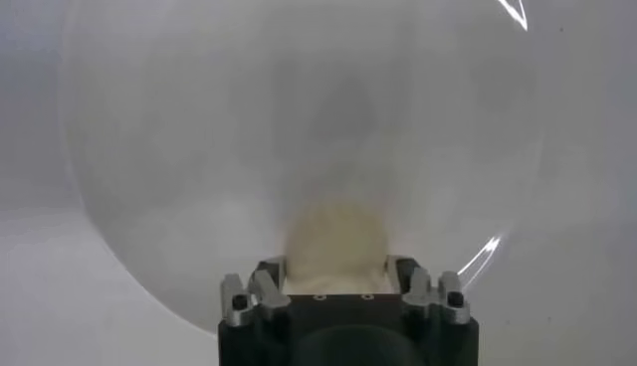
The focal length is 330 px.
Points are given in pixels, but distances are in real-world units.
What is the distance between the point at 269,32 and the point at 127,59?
87 millimetres

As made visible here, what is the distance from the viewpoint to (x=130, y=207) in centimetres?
20.8

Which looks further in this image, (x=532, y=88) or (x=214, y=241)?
(x=532, y=88)

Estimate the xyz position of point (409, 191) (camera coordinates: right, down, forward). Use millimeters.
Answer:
(65, 3, 247)

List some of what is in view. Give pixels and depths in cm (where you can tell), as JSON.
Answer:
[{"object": "baozi", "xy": [335, 244]}, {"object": "plate", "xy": [200, 149], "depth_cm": 21.5}]

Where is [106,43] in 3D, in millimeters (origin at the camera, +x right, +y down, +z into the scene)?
(-128, -85, 193)

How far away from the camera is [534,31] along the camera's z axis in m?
0.248

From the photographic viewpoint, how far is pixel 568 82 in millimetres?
261

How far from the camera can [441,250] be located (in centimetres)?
25.8

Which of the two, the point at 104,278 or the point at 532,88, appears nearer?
the point at 104,278

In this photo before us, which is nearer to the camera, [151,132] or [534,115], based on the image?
[151,132]

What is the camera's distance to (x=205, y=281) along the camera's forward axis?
22.6 centimetres

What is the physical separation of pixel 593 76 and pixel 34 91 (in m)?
0.400

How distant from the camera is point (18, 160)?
20.0cm

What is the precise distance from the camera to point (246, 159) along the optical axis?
222 mm

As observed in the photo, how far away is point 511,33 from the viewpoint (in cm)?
24.1

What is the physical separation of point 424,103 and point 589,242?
0.201 m

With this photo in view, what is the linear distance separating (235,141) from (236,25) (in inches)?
2.89
